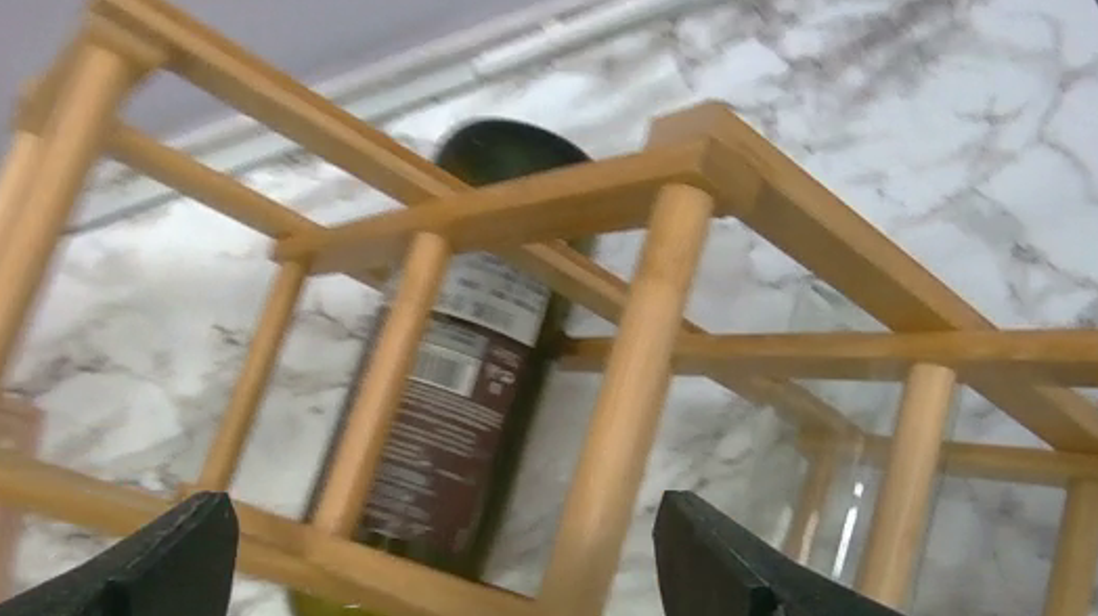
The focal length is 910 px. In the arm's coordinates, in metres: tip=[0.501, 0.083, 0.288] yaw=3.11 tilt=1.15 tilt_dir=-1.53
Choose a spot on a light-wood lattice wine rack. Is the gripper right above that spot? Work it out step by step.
Light-wood lattice wine rack: pixel (707, 170)
Where the gripper would land: (560, 599)
Gap right in the picture ≈ 0.050 m
Gap up in the picture ≈ 0.076 m
Picture right, in the arm's axes = (cos(yaw), sin(yaw)) = (cos(3.11), sin(3.11)) = (-1.000, 0.032)
Picture up, in the arm's axes = (-sin(yaw), cos(yaw)) = (-0.032, -1.000)
Move = gap right * picture right + gap up * picture up = 0.050 * (-1.000, 0.032) + 0.076 * (-0.032, -1.000) = (-0.052, -0.074) m
Goal = tip + move = (0.501, 0.083) + (-0.052, -0.074) = (0.449, 0.009) m
Distance to move = sqrt((-0.052)^2 + (-0.074)^2) = 0.090 m
Lined up (within 0.02 m)? 0.090 >= 0.02, so no
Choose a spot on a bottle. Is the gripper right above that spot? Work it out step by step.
Bottle: pixel (428, 520)
Where the gripper would land: (560, 599)
Gap right in the picture ≈ -0.037 m
Gap up in the picture ≈ 0.021 m
Picture right, in the arm's axes = (cos(yaw), sin(yaw)) = (cos(3.11), sin(3.11)) = (-1.000, 0.032)
Picture up, in the arm's axes = (-sin(yaw), cos(yaw)) = (-0.032, -1.000)
Move = gap right * picture right + gap up * picture up = -0.037 * (-1.000, 0.032) + 0.021 * (-0.032, -1.000) = (0.036, -0.022) m
Goal = tip + move = (0.501, 0.083) + (0.036, -0.022) = (0.537, 0.061) m
Distance to move = sqrt(0.036^2 + (-0.022)^2) = 0.042 m
Lined up (within 0.02 m)? 0.042 >= 0.02, so no
